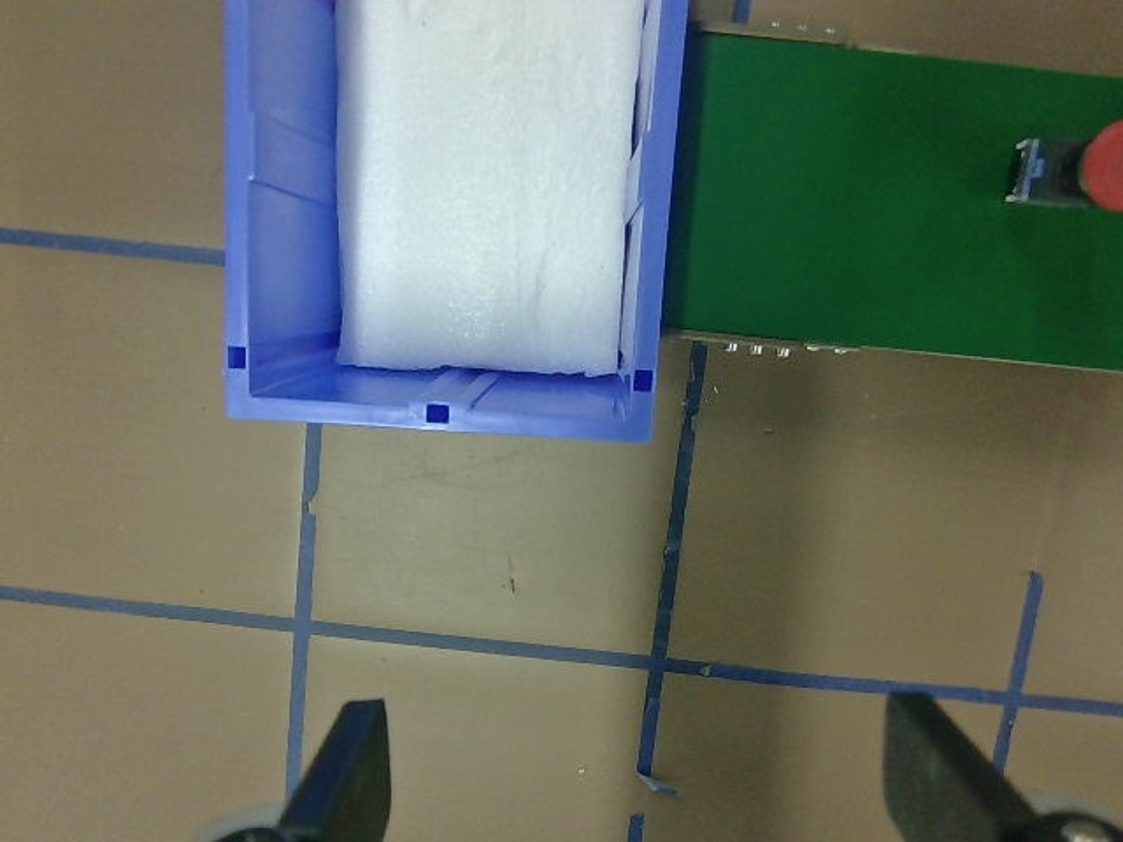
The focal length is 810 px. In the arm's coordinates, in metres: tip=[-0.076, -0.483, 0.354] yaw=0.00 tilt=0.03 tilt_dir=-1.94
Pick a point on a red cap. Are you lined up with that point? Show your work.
Red cap: pixel (1097, 162)
Spot straight below the gripper: (596, 430)
Offset right in the image ≈ 0.237 m
Offset up in the image ≈ 0.142 m
Image right, in the arm's axes = (cos(yaw), sin(yaw)) = (cos(0.00), sin(0.00)) = (1.000, 0.000)
Image up, in the arm's axes = (-sin(yaw), cos(yaw)) = (0.000, 1.000)
Move = offset right · image right + offset up · image up = 0.237 · (1.000, 0.000) + 0.142 · (0.000, 1.000) = (0.237, 0.142) m
Goal = tip + move = (-0.076, -0.483) + (0.237, 0.142) = (0.161, -0.341) m
Length of the move = √(0.237² + 0.142²) = 0.276 m
Lined up (within 0.02 m)? 0.276 ≥ 0.02, so no
